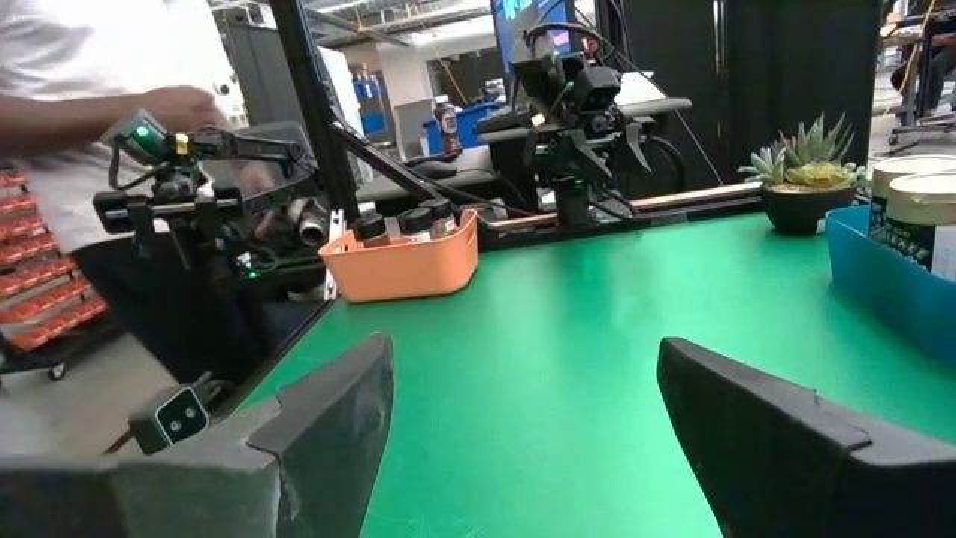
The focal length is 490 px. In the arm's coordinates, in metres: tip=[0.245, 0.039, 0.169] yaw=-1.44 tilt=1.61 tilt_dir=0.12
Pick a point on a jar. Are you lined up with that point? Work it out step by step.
Jar: at (920, 202)
Spot straight below the gripper: below the image
Error right in the image ≈ 0.303 m
Error up in the image ≈ 0.253 m
Image right, in the arm's axes = (cos(yaw), sin(yaw)) = (cos(-1.44), sin(-1.44)) = (0.130, -0.991)
Image up, in the arm's axes = (-sin(yaw), cos(yaw)) = (0.991, 0.130)
Move = error right × image right + error up × image up = 0.303 × (0.130, -0.991) + 0.253 × (0.991, 0.130) = (0.290, -0.267) m
New position = tip + move = (0.245, 0.039) + (0.290, -0.267) = (0.535, -0.228) m
Length of the move = √(0.290² + (-0.267)²) = 0.394 m
Lined up (within 0.02 m)? 0.394 ≥ 0.02, so no
